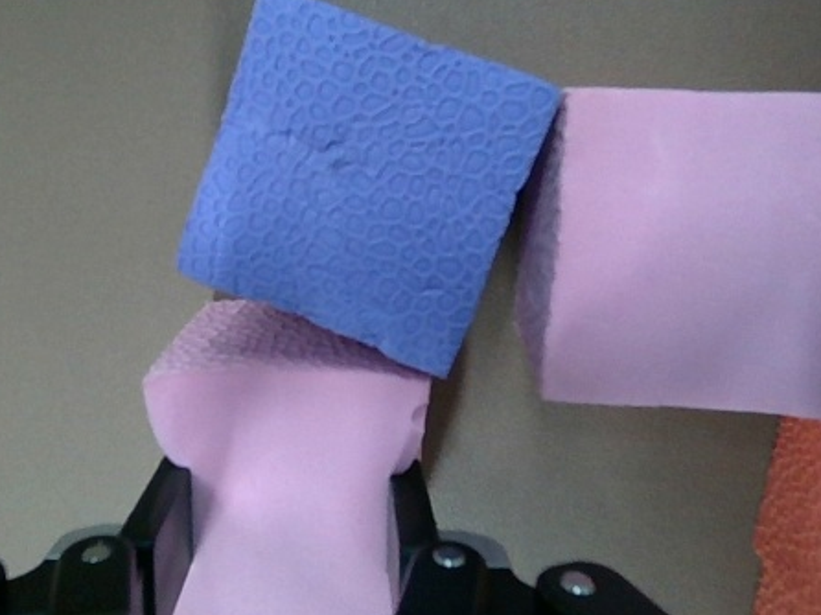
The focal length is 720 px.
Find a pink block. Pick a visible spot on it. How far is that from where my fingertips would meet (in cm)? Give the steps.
Where the fingertips would meet: at (290, 519), depth ≈ 16.4 cm
Pink block: at (720, 258), depth ≈ 12.5 cm
Forward = object depth − fingertip depth = 12.5 − 16.4 = -3.9 cm
Right of the fingertips ≈ 7.8 cm
Down from the fingertips ≈ -6.1 cm
Straight-line distance = √(forward² + right² + down²) = √((-3.9)² + 7.8² + (-6.1)²) = 10.6 cm
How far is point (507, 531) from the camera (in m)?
0.204
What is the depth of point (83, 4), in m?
0.197
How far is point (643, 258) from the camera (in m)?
0.127
